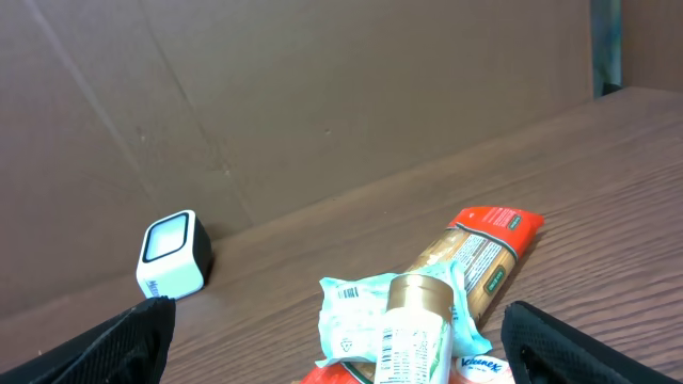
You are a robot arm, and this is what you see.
What move in the plane perpendicular to the gripper's axis makes the tool tip face the orange-and-white packet at x=480, y=367 head-on? (in cm) A rough figure will do. Answer in a sentence.
The move is 10 centimeters right and 14 centimeters down.
